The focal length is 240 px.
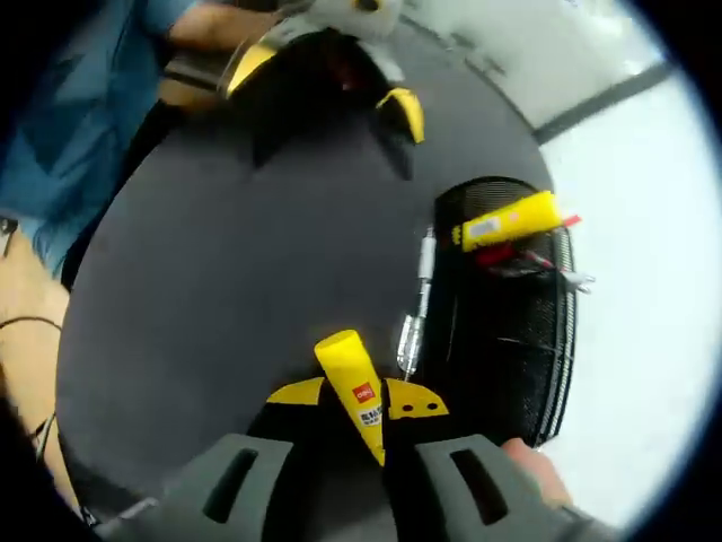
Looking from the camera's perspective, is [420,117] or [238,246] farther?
[420,117]

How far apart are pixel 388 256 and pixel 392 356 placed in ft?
0.262

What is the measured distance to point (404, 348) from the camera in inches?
7.02

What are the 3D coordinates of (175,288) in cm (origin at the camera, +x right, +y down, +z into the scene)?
(-11.8, 1.1, 12.0)

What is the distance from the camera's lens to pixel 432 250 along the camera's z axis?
20.7cm

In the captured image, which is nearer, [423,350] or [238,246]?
[238,246]

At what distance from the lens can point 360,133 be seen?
0.212 metres

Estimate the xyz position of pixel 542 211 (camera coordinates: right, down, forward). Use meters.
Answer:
(0.146, -0.047, 0.144)

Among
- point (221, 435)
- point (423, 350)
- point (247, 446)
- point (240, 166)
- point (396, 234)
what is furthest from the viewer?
point (396, 234)

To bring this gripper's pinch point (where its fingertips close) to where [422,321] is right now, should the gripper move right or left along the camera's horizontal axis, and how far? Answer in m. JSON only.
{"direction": "right", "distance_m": 0.040}

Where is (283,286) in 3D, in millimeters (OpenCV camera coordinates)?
(-50, 10, 153)

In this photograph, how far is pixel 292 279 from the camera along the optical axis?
157 mm

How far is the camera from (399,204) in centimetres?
21.2

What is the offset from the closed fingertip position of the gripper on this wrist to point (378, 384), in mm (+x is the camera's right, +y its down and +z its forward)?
(2, 18, 14)

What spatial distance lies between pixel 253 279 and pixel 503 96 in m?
0.967

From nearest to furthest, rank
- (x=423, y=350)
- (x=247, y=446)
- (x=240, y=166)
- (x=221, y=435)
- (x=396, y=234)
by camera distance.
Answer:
(x=247, y=446) → (x=221, y=435) → (x=240, y=166) → (x=423, y=350) → (x=396, y=234)

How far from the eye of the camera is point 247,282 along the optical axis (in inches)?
5.63

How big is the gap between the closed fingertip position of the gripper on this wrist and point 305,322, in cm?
5.8

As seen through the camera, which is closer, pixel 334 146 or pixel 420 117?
pixel 420 117

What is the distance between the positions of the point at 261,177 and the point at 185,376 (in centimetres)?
15.1

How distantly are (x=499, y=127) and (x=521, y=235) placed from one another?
0.446 meters

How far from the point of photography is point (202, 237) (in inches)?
5.28

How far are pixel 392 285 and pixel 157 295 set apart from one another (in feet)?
0.574

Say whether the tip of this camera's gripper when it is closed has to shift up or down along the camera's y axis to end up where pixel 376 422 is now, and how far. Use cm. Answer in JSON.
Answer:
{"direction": "down", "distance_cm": 4.4}

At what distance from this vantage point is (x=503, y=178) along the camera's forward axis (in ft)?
0.585

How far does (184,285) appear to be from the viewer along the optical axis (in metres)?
0.123

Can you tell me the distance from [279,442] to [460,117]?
466 millimetres
